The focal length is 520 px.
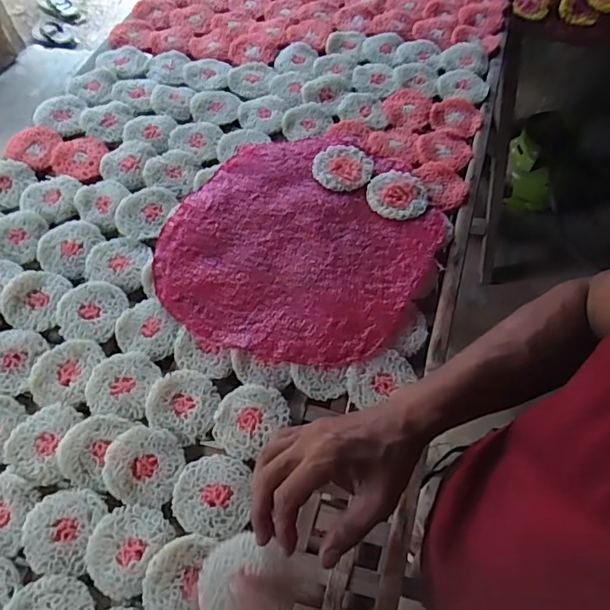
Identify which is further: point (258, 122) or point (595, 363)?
point (258, 122)

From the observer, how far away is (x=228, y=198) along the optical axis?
653 millimetres

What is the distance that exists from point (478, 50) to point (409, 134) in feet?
0.726

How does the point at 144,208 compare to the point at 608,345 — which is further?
the point at 144,208

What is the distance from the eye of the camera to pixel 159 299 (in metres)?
0.588

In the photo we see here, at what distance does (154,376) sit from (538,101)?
1.559m

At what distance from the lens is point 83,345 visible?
1.863 feet

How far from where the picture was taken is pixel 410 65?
0.782 m

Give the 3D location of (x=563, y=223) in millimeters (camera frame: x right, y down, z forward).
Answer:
(820, -258, 1633)

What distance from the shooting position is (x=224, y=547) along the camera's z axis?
0.424 meters

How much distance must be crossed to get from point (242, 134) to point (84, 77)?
10.81 inches

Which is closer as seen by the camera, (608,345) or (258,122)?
(608,345)

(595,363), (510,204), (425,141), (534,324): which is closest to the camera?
(595,363)

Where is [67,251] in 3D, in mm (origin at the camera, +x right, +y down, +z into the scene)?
(-287, -64, 624)

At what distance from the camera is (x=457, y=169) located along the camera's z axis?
0.688m

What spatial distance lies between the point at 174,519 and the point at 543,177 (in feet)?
4.814

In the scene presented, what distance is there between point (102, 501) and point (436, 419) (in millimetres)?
324

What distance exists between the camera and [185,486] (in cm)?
49.3

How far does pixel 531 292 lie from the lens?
5.224 feet

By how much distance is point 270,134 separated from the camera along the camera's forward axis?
2.373ft

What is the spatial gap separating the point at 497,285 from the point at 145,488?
134.6 centimetres

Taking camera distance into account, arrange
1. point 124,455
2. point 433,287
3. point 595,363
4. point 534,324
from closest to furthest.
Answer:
1. point 595,363
2. point 534,324
3. point 124,455
4. point 433,287

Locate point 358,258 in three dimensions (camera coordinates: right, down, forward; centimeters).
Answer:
(6.4, -5.5, 61.6)
